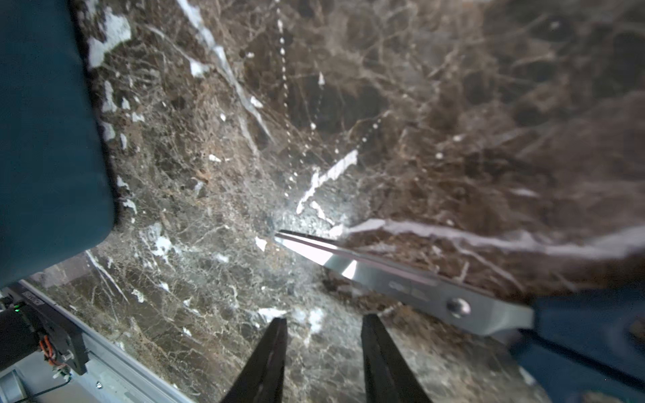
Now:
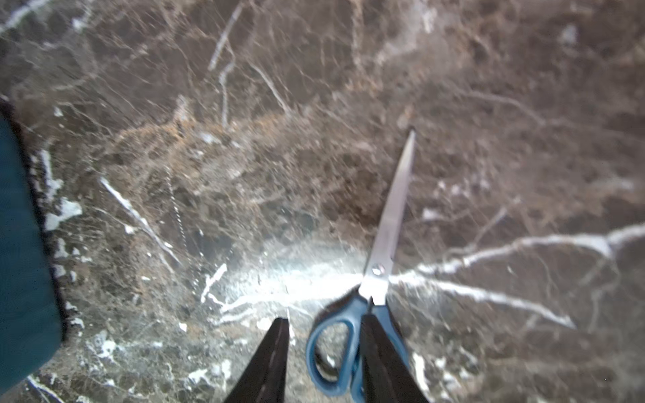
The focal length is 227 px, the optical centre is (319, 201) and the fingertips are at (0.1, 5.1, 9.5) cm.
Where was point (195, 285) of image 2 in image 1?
[289, 185]
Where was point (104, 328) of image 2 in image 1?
[159, 220]
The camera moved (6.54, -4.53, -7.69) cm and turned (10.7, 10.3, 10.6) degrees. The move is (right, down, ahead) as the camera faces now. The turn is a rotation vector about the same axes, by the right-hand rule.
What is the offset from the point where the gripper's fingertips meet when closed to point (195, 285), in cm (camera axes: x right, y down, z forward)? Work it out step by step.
In image 1: (289, 185)
Lens distortion: small
With the camera's turn undone = (289, 185) rotated by (-10.7, -10.3, -10.6) degrees = (247, 238)
Parallax in x = 247 − 195 = 52 px
Pixels from centre = 247 − 319 = -72 px
Depth = (focal length × move right − pixels from centre × move ahead) / parallax = (227 × 6.54 − (-72) × (-7.69)) / 52 = (1484.58 − 553.68) / 52 = 930.9 / 52 = 17.9 cm
Right of the camera ≈ -9.9 cm
Down from the camera ≈ 6.2 cm
Offset = (right, down, depth) − fingertips = (-9.9, 6.2, 17.9) − (0.1, 5.1, 9.5) = (-10.0, 1.1, 8.4) cm
Between the fingers? no
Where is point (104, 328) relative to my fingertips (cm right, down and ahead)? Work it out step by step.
In image 1: (159, 220)
Lens distortion: small, but non-square pixels can throw off triangulation
Depth ≈ 19.8 cm
Right of the camera ≈ -18.8 cm
Down from the camera ≈ 10.4 cm
Offset = (right, down, depth) − fingertips = (-18.8, 10.4, 19.8) − (0.1, 5.1, 9.5) = (-18.9, 5.3, 10.3) cm
Between the fingers? no
